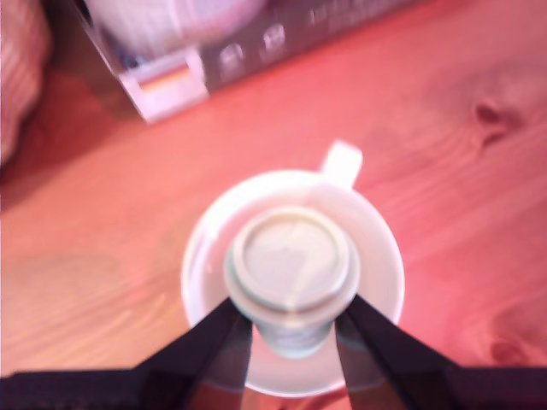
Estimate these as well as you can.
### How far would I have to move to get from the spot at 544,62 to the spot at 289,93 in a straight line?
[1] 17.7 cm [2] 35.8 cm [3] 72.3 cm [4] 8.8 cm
1

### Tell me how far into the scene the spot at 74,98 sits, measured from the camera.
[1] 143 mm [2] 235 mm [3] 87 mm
2

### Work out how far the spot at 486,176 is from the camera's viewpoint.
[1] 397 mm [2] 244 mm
2

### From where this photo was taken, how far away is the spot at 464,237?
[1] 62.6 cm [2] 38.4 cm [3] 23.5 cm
3

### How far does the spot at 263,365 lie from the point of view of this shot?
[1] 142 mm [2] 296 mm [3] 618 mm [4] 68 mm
1

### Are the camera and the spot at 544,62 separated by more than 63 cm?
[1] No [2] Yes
1

